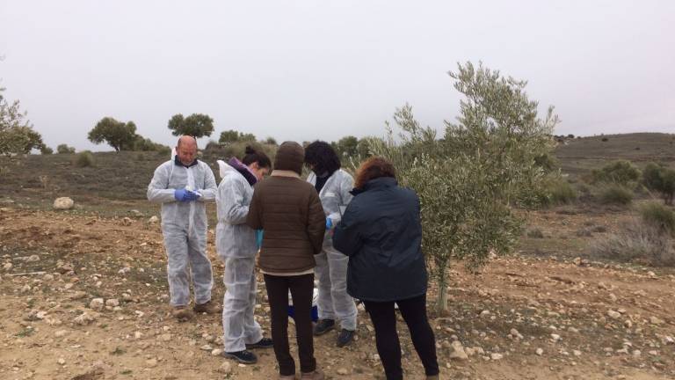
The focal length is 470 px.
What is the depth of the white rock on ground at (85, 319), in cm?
512.5
